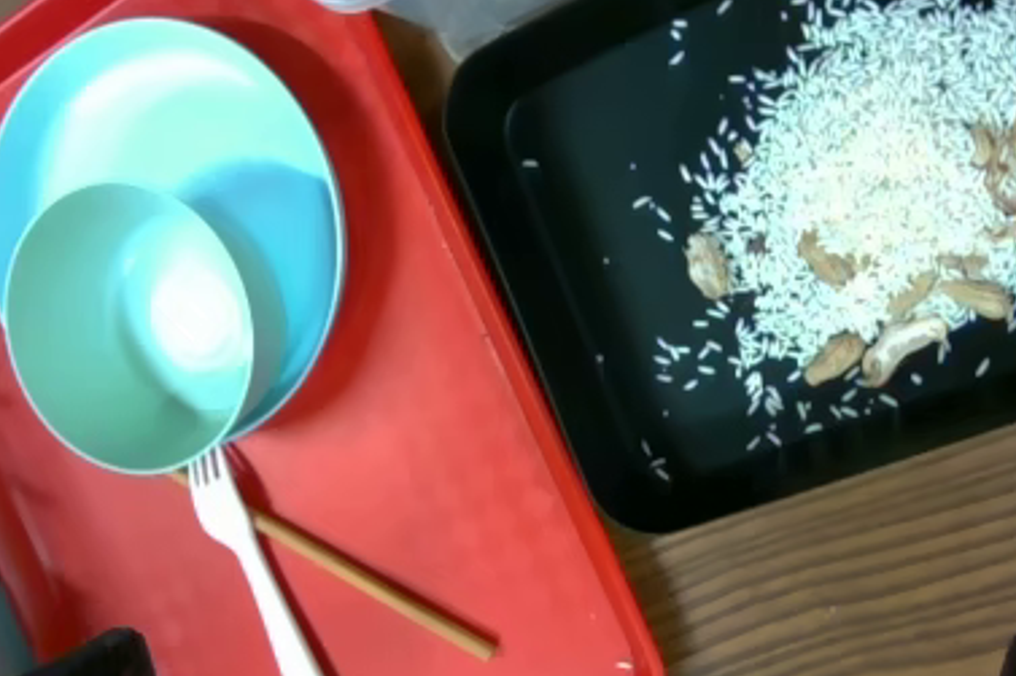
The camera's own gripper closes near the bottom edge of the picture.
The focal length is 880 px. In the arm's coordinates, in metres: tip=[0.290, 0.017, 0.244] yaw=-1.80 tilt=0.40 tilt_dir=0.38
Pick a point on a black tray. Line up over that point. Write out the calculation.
Black tray: at (572, 109)
Where the gripper would land: (730, 376)
Offset right in the image ~ -0.063 m
Offset up in the image ~ 0.103 m
Image right, in the arm's axes = (cos(yaw), sin(yaw)) = (cos(-1.80), sin(-1.80)) = (-0.227, -0.974)
Image up, in the arm's axes = (-sin(yaw), cos(yaw)) = (0.974, -0.227)
Move = offset right * image right + offset up * image up = -0.063 * (-0.227, -0.974) + 0.103 * (0.974, -0.227) = (0.115, 0.038) m
Target = tip + move = (0.290, 0.017) + (0.115, 0.038) = (0.405, 0.055) m
Length of the move = sqrt(0.115**2 + 0.038**2) = 0.121 m
Lined up already (within 0.02 m)? 0.121 >= 0.02, so no
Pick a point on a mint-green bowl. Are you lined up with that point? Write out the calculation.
Mint-green bowl: at (125, 300)
Where the gripper would land: (730, 376)
Offset right in the image ~ -0.272 m
Offset up in the image ~ 0.026 m
Image right, in the arm's axes = (cos(yaw), sin(yaw)) = (cos(-1.80), sin(-1.80)) = (-0.227, -0.974)
Image up, in the arm's axes = (-sin(yaw), cos(yaw)) = (0.974, -0.227)
Move = offset right * image right + offset up * image up = -0.272 * (-0.227, -0.974) + 0.026 * (0.974, -0.227) = (0.087, 0.259) m
Target = tip + move = (0.290, 0.017) + (0.087, 0.259) = (0.377, 0.276) m
Length of the move = sqrt(0.087**2 + 0.259**2) = 0.273 m
Lined up (within 0.02 m)? 0.273 >= 0.02, so no
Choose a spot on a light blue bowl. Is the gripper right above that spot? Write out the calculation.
Light blue bowl: at (154, 111)
Where the gripper would land: (730, 376)
Offset right in the image ~ -0.252 m
Offset up in the image ~ 0.109 m
Image right, in the arm's axes = (cos(yaw), sin(yaw)) = (cos(-1.80), sin(-1.80)) = (-0.227, -0.974)
Image up, in the arm's axes = (-sin(yaw), cos(yaw)) = (0.974, -0.227)
Move = offset right * image right + offset up * image up = -0.252 * (-0.227, -0.974) + 0.109 * (0.974, -0.227) = (0.163, 0.221) m
Target = tip + move = (0.290, 0.017) + (0.163, 0.221) = (0.453, 0.238) m
Length of the move = sqrt(0.163**2 + 0.221**2) = 0.275 m
Lined up (within 0.02 m)? 0.275 >= 0.02, so no
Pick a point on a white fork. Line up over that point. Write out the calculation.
White fork: at (219, 504)
Where the gripper would land: (730, 376)
Offset right in the image ~ -0.226 m
Offset up in the image ~ -0.066 m
Image right, in the arm's axes = (cos(yaw), sin(yaw)) = (cos(-1.80), sin(-1.80)) = (-0.227, -0.974)
Image up, in the arm's axes = (-sin(yaw), cos(yaw)) = (0.974, -0.227)
Move = offset right * image right + offset up * image up = -0.226 * (-0.227, -0.974) + (-0.066) * (0.974, -0.227) = (-0.013, 0.235) m
Target = tip + move = (0.290, 0.017) + (-0.013, 0.235) = (0.277, 0.252) m
Length of the move = sqrt((-0.013)**2 + 0.235**2) = 0.235 m
Lined up already (within 0.02 m)? 0.235 >= 0.02, so no
